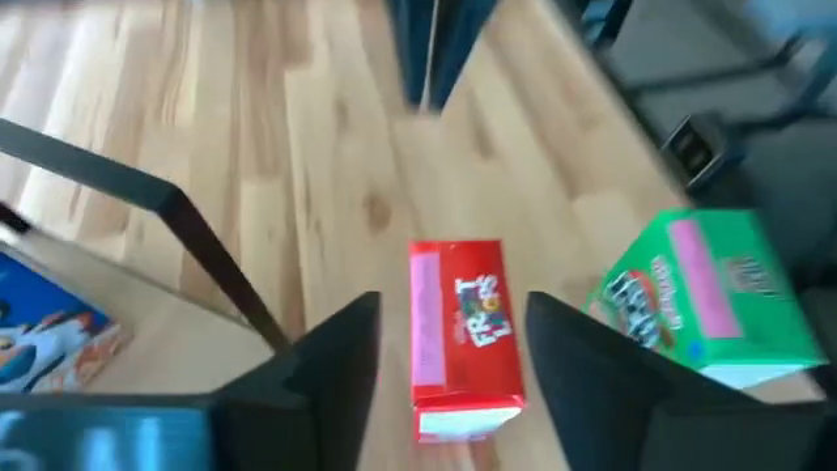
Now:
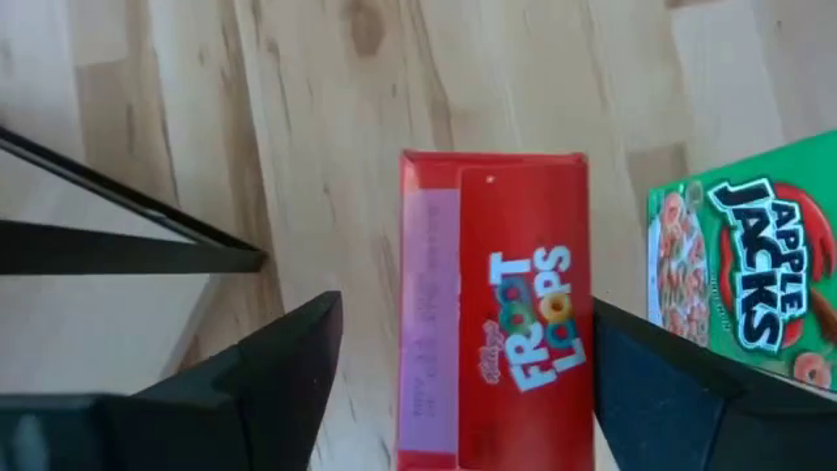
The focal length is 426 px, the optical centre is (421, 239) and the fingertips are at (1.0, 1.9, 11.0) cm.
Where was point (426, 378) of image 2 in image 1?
[426, 343]
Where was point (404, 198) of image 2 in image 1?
[413, 256]
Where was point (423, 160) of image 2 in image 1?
[420, 243]
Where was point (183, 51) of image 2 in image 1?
[258, 230]
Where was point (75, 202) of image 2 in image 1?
[181, 310]
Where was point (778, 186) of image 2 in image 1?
[631, 272]
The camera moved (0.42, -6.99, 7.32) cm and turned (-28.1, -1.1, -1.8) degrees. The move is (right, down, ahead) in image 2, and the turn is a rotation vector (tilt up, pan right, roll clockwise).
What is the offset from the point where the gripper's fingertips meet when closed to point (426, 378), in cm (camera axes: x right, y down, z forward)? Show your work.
In image 1: (426, 343)
Lens distortion: small
Without the rotation = (426, 343) rotated by (28.1, 1.1, 1.8) degrees = (434, 130)
Parallax in y = 130 − 378 = -248 px
Pixels from centre = 130 − 239 = -109 px
Depth = (focal length × move down − pixels from centre × move ahead) ÷ parallax = (426 × (-6.99) − (-109) × 7.32) ÷ (-248) = (-2977.74 − (-797.88)) ÷ (-248) = -2179.86 ÷ (-248) = 8.8 cm
Right of the camera = (x − centre x) × depth ÷ focal length = (426 − 421) × 8.8 ÷ 426 = 0.1 cm
Down from the camera = (y − centre y) × depth ÷ focal length = (378 − 239) × 8.8 ÷ 426 = 2.9 cm
From the fingertips = (right, down, depth) − fingertips = (0.1, 2.9, 8.8) − (1.0, 1.9, 11.0) = (-0.9, 1.0, -2.2) cm
Between the fingers? yes
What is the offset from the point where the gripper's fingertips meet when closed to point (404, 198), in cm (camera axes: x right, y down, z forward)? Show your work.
In image 1: (413, 256)
Lens distortion: small
Without the rotation = (413, 256) rotated by (28.1, 1.1, 1.8) degrees = (424, 33)
Parallax in y = 33 − 198 = -165 px
Pixels from centre = 33 − 239 = -206 px
Depth = (focal length × move down − pixels from centre × move ahead) ÷ parallax = (426 × (-6.99) − (-206) × 7.32) ÷ (-165) = (-2977.74 − (-1507.92)) ÷ (-165) = -1469.82 ÷ (-165) = 8.9 cm
Right of the camera = (x − centre x) × depth ÷ focal length = (404 − 421) × 8.9 ÷ 426 = -0.4 cm
Down from the camera = (y − centre y) × depth ÷ focal length = (198 − 239) × 8.9 ÷ 426 = -0.9 cm
From the fingertips = (right, down, depth) − fingertips = (-0.4, -0.9, 8.9) − (1.0, 1.9, 11.0) = (-1.4, -2.8, -2.1) cm
Between the fingers? no
